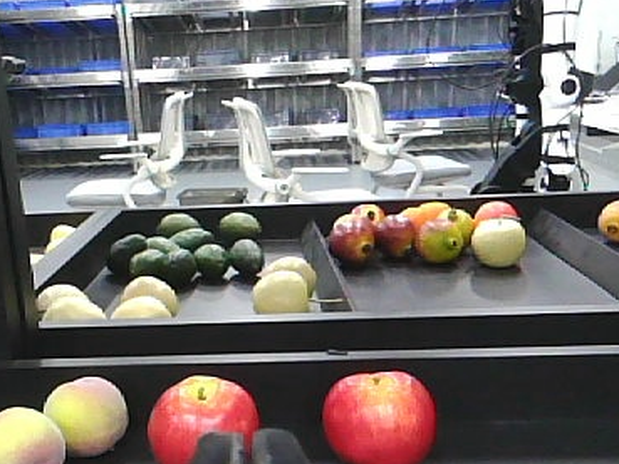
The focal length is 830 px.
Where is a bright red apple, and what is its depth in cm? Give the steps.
Position in the image: (395, 232)
Opposite edges: (395, 215), (395, 257)
Size in the image = 257 − 215 = 42 px
True size ≈ 7.3 cm
Depth = focal length × true size / size in the image = 830 × 7.3 / 42 = 144.3 cm
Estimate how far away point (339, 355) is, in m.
0.832
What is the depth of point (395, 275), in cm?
133.4
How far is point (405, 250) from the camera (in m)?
1.411
